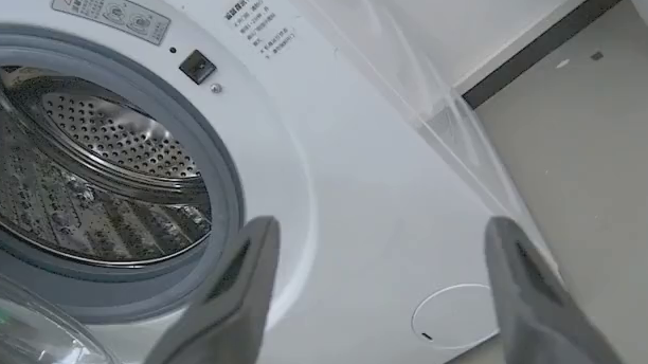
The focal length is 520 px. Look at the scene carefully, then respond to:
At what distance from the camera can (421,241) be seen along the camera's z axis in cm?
52.0

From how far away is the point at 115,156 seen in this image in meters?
0.928

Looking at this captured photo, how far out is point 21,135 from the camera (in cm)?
88.2

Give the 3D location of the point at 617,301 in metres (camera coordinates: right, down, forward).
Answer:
(0.332, 0.134, 0.554)

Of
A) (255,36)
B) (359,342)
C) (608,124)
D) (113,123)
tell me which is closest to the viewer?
(255,36)

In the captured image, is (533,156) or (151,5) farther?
(533,156)

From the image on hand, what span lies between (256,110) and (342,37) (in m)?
0.096

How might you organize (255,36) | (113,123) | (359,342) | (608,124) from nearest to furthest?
(255,36)
(359,342)
(608,124)
(113,123)

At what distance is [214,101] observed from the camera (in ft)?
1.492

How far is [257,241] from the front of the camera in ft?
0.333

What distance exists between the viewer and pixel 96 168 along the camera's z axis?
36.82 inches

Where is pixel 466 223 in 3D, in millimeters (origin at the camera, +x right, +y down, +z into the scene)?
(142, 41, 508)

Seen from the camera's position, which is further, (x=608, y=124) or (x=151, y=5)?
(x=608, y=124)

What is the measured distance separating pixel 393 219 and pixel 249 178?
143 millimetres

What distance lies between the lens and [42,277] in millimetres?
616

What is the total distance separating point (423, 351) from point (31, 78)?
73.9 centimetres

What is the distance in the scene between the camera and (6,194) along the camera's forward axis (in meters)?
0.769

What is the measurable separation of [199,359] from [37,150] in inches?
37.00

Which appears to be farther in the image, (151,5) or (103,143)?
(103,143)

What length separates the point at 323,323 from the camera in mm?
588

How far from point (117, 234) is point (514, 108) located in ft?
2.339

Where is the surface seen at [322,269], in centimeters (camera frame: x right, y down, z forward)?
(-0.1, 9.0, 53.9)

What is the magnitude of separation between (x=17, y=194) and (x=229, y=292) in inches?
32.78
